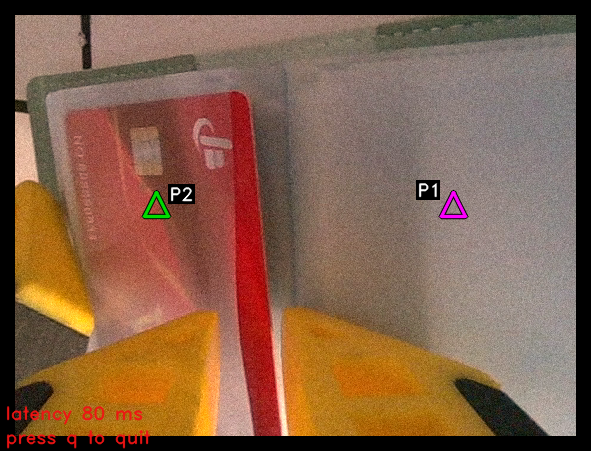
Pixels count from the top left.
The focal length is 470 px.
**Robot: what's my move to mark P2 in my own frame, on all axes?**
To touch mark P2, the robot must shift its gripper 21 millimetres to the left, 16 millimetres up and 23 millimetres forward.

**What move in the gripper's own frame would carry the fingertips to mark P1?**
Along the gripper's own axes, mark P1 is offset from the fingertips by 34 millimetres to the right, 31 millimetres up and 1 millimetre back.

